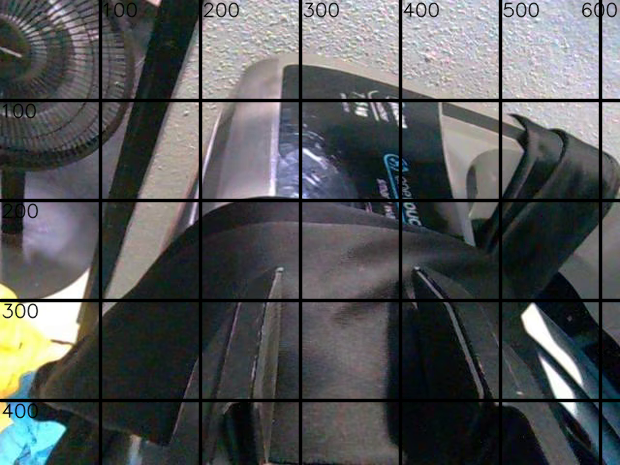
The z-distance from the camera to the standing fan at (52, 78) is 53.0 cm.
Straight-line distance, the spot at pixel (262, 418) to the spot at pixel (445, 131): 20.5 cm.
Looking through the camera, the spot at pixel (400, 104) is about 21.5 cm away.
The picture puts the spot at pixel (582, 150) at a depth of 27.3 cm.
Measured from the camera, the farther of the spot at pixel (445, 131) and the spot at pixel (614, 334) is the spot at pixel (614, 334).
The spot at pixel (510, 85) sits 41.1 cm from the camera.
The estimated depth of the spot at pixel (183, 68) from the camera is 36.1 cm.
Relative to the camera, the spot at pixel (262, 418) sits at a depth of 7.2 cm.
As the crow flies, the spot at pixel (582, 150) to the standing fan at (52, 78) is 61.9 cm.
